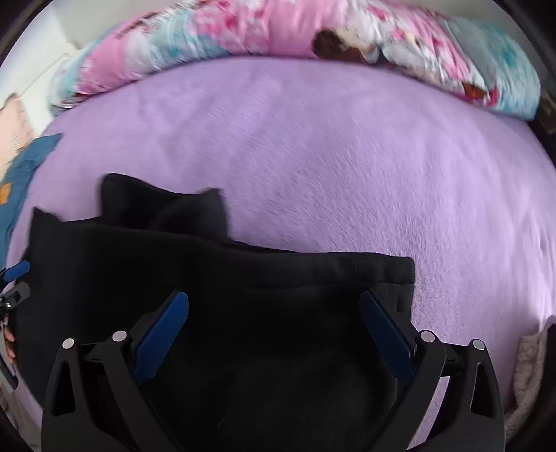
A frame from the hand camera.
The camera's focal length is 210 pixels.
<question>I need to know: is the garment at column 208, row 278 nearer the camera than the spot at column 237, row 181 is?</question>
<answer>yep</answer>
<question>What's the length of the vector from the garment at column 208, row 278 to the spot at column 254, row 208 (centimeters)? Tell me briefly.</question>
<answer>Somewhere around 9.3 cm.</answer>
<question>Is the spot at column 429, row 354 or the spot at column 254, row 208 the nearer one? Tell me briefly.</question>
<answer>The spot at column 429, row 354 is closer to the camera.</answer>
